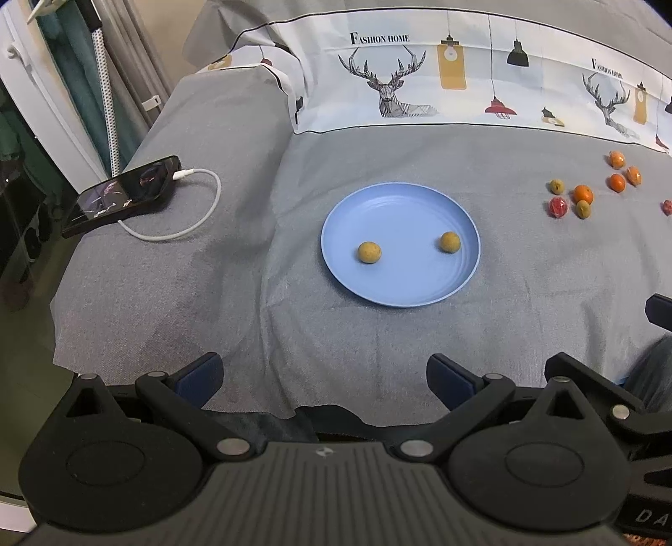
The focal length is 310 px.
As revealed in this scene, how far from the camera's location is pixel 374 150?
51.6 cm

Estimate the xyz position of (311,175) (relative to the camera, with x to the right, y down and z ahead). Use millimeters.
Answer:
(-26, -174, 499)

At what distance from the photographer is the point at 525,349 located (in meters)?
0.29

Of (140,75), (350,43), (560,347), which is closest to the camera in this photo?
(560,347)

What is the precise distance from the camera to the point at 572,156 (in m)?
0.45

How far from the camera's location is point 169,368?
21.9cm

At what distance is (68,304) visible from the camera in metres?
0.22

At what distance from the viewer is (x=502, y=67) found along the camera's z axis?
0.50 metres

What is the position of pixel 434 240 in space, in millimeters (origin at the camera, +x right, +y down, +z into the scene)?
(136, -51, 383)

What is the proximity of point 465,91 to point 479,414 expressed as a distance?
2.368 feet

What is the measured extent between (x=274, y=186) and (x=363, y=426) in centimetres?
36.0

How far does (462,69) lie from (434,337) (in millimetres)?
598

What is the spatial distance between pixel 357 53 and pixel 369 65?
3.7 centimetres

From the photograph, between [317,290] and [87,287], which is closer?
[87,287]

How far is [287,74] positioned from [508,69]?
49.7 centimetres

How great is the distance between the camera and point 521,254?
0.35 meters

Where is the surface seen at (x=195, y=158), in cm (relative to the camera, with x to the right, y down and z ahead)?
(-14.9, -13.8, 31.1)

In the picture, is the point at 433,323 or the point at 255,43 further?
the point at 255,43

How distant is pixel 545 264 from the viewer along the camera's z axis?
339 mm

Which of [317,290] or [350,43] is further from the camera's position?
[350,43]

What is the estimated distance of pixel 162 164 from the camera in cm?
28.7

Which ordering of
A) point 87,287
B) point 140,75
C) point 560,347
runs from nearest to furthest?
1. point 87,287
2. point 560,347
3. point 140,75

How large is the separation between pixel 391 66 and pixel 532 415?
70.9cm
